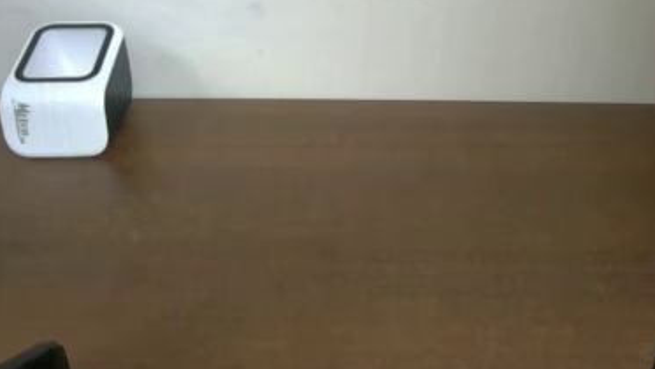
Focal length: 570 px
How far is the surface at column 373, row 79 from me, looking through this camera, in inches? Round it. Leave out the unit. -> 25
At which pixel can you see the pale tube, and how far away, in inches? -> pale tube not found
